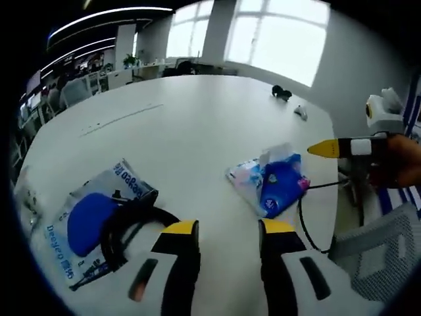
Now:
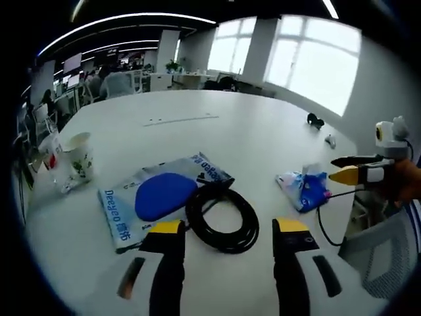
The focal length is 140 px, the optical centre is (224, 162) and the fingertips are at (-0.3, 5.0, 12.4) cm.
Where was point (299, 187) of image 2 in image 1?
[257, 186]
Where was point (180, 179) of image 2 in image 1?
[102, 199]
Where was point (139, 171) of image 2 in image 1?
[68, 197]
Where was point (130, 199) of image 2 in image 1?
[65, 232]
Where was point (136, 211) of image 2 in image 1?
[70, 246]
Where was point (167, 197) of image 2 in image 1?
[90, 226]
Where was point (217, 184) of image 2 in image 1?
[135, 204]
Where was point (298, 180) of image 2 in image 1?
[255, 175]
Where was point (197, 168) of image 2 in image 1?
[118, 182]
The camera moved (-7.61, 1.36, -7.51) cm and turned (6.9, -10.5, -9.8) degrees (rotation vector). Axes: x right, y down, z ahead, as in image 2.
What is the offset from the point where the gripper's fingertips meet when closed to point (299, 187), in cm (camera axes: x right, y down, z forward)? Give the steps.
In image 1: (257, 186)
Lens distortion: too large to triangulate
Estimated depth ≈ 23.4 cm
Right of the camera ≈ 14.3 cm
Down from the camera ≈ 4.7 cm
Offset = (right, down, depth) - fingertips = (14.3, 4.7, 23.4) - (-0.3, 5.0, 12.4) = (14.6, -0.3, 11.0) cm
Would the fingertips close on that exact spot? no
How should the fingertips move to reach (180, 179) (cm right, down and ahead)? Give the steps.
In image 1: (102, 199)
Lens distortion: too large to triangulate
Estimated depth ≈ 23.0 cm
Right of the camera ≈ -7.5 cm
Down from the camera ≈ 2.9 cm
Offset = (right, down, depth) - fingertips = (-7.5, 2.9, 23.0) - (-0.3, 5.0, 12.4) = (-7.2, -2.1, 10.6) cm
Would the fingertips close on that exact spot? no
